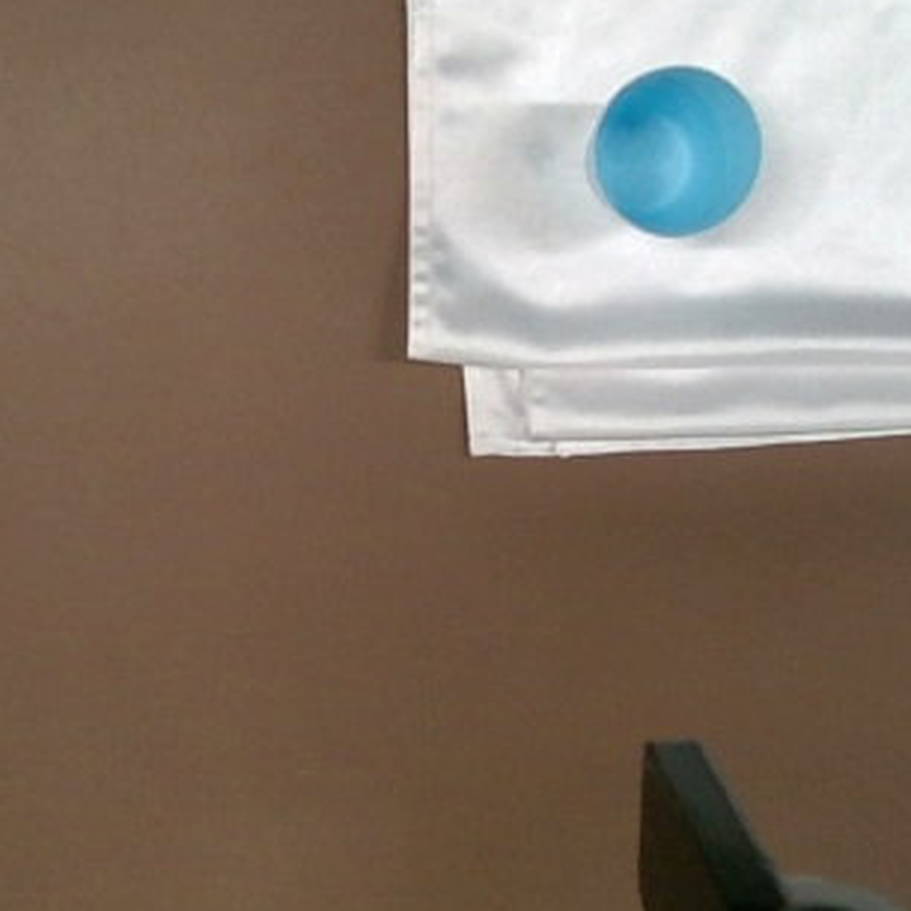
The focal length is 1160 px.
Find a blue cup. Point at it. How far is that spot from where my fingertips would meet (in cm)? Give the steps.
Where the fingertips would meet: at (306, 794), depth ≈ 16.4 cm
Blue cup: at (677, 138), depth ≈ 53.9 cm
Ahead = object depth - fingertip depth = 53.9 - 16.4 = 37.5 cm
Right of the fingertips ≈ 15.0 cm
Down from the fingertips ≈ -16.5 cm
Straight-line distance = √(ahead² + right² + down²) = √(37.5² + 15.0² + (-16.5)²) = 43.6 cm
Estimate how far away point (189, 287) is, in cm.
60.6
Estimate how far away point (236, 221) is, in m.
0.60
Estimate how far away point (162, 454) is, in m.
0.61
